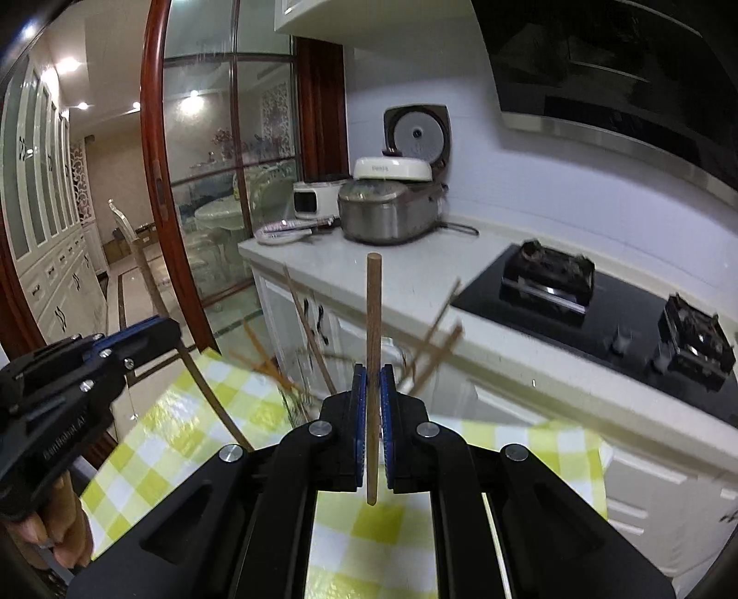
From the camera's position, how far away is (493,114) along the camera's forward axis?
69.7 cm

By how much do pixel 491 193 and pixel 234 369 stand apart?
2.977 ft

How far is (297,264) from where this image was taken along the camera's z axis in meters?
0.731

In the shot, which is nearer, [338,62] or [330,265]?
[330,265]

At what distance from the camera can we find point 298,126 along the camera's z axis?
3.453 ft

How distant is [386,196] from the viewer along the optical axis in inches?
27.78

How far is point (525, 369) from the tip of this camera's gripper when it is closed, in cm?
34.5

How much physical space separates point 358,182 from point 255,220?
565 mm

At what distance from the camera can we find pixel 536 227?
0.789m

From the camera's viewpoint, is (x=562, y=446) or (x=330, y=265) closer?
(x=562, y=446)

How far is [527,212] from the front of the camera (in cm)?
78.8

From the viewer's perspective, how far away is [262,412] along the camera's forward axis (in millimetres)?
435

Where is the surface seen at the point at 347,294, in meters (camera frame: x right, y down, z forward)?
(-0.051, -0.021, 0.601)

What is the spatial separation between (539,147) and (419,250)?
0.515 metres

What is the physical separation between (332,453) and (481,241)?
0.868 m

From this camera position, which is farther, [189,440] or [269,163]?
[269,163]

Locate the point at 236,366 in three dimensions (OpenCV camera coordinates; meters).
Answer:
(-0.278, 0.127, 0.533)

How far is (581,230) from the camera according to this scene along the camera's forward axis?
2.236ft

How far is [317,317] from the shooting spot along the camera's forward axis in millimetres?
784

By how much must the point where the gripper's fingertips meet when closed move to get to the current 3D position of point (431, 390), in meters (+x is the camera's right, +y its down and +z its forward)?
(0.128, 0.148, 0.454)

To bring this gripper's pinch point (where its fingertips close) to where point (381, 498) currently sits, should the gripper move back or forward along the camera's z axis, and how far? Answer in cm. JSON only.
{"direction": "forward", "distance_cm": 17.9}

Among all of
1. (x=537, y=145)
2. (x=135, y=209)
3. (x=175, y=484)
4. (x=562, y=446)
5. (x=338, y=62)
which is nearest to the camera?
(x=175, y=484)

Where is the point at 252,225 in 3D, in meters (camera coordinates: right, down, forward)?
(-0.499, -0.332, 1.091)

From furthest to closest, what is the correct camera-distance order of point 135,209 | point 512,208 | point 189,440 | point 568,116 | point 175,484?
point 135,209 → point 512,208 → point 568,116 → point 189,440 → point 175,484

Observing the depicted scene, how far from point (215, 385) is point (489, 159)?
99.1cm

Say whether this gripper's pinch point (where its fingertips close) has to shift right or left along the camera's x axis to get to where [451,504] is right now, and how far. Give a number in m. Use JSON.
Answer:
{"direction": "right", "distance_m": 0.017}
